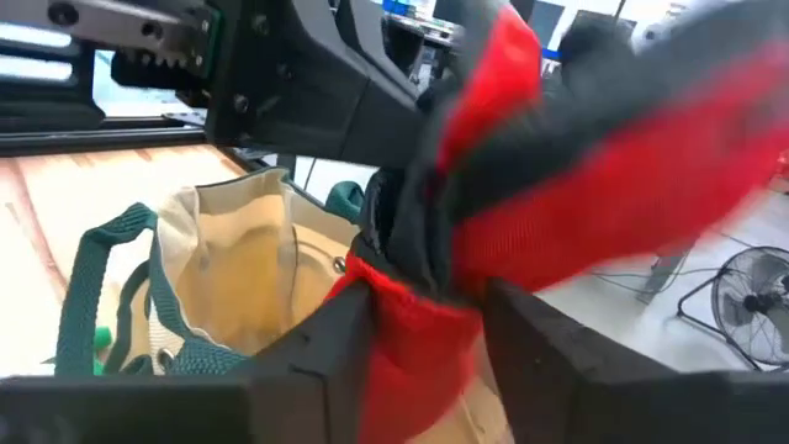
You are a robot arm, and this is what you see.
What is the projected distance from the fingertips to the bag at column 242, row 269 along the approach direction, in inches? 5.2 inches
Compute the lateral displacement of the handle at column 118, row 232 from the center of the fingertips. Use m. 0.135 metres to the left
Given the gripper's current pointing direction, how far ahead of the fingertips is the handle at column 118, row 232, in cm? 7.2 centimetres
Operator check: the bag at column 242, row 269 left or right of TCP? left
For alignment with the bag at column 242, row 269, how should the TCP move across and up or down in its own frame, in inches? 4.2 inches to the left, 2.4 inches down
